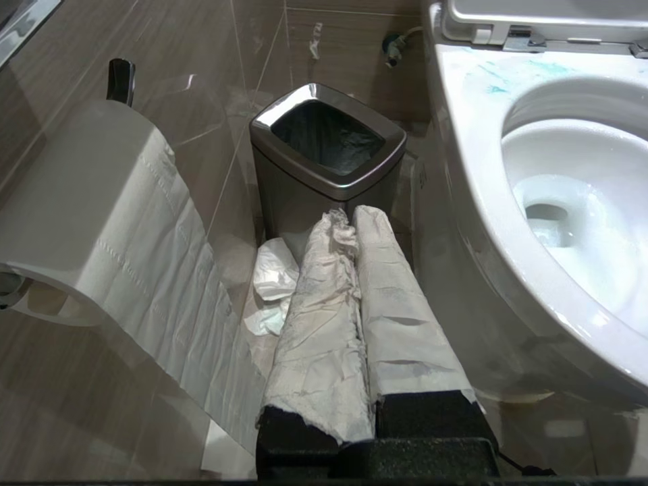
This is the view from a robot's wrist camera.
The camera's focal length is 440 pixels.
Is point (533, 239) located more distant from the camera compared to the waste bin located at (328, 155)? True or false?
False
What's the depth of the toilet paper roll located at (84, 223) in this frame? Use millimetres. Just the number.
190
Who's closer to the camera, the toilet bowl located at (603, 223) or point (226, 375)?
point (226, 375)
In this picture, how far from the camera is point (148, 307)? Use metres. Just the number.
0.235
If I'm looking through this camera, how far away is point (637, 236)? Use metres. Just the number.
0.599
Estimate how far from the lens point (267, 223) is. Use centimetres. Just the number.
86.7
